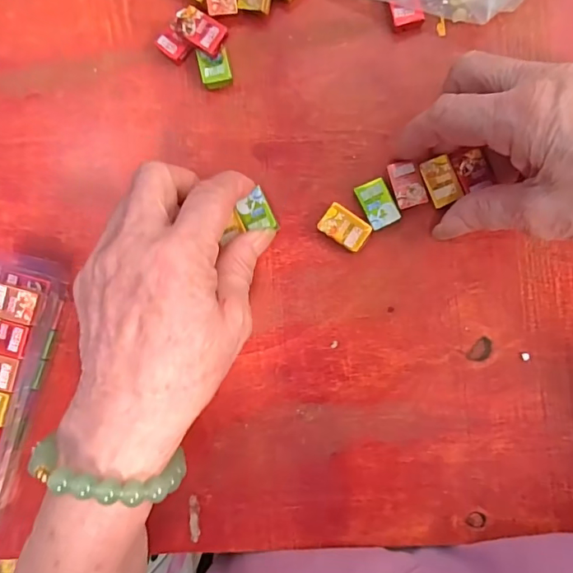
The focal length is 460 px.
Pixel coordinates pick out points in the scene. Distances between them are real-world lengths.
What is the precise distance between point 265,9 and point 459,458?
10.49 inches

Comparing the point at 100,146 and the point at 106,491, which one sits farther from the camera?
the point at 100,146

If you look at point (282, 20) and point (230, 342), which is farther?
point (282, 20)

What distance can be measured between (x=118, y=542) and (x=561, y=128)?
9.54 inches

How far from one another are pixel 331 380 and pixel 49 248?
0.583 feet

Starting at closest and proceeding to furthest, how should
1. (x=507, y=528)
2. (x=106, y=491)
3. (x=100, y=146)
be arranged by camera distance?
(x=106, y=491)
(x=507, y=528)
(x=100, y=146)

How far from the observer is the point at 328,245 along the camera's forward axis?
0.837 ft

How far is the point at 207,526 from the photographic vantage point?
0.841 feet

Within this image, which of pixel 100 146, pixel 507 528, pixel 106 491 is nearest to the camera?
pixel 106 491

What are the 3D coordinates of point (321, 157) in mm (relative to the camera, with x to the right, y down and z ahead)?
(20, -72, 258)

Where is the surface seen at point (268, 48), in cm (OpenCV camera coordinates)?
(-1.0, -13.5, 26.2)

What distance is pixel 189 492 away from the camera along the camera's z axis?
10.15 inches

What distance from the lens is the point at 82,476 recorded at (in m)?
0.189

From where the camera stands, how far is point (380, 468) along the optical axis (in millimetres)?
248

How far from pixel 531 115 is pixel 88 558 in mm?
252

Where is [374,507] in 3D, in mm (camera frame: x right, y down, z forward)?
(47, 117, 247)

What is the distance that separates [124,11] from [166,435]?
0.793 feet

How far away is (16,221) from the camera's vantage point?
0.273 metres

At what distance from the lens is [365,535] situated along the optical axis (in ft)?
0.808

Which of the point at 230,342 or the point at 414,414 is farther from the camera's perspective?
the point at 414,414

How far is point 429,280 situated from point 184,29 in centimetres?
19.1

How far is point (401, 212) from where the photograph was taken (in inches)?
9.68

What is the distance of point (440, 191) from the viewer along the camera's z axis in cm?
24.3
